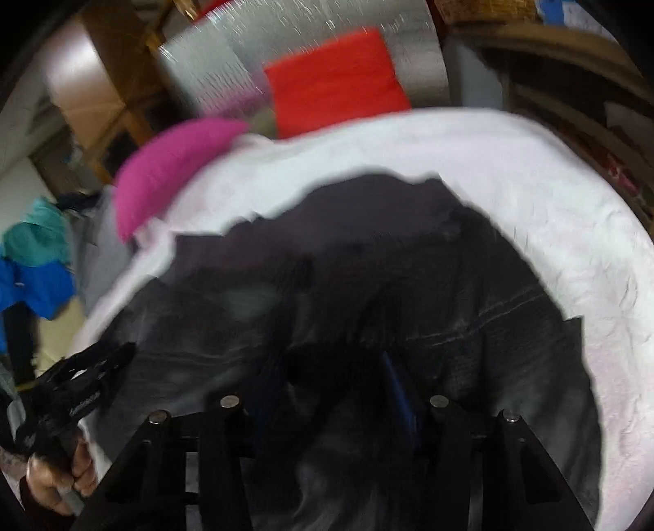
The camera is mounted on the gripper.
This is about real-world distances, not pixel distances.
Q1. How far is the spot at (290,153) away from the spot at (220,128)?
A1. Approximately 7.3 in.

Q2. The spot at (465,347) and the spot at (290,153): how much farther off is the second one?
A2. Approximately 15.2 in.

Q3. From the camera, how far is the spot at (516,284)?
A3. Approximately 4.7 in.

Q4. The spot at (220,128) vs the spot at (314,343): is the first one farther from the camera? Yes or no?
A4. Yes.

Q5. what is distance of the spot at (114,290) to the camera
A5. Approximately 19.1 in.

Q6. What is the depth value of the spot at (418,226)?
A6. Approximately 7.2 in.

